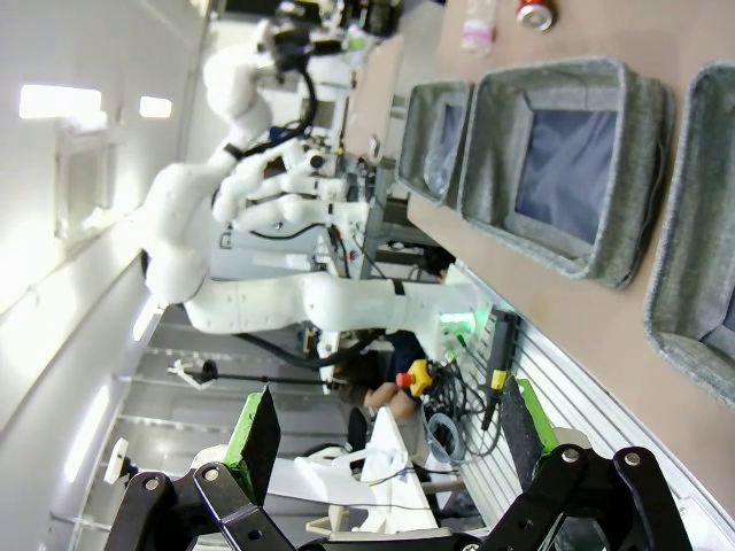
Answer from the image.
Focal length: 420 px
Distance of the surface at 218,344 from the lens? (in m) 4.08 m
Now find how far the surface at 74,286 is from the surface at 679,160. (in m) 3.03 m
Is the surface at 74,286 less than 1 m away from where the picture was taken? no
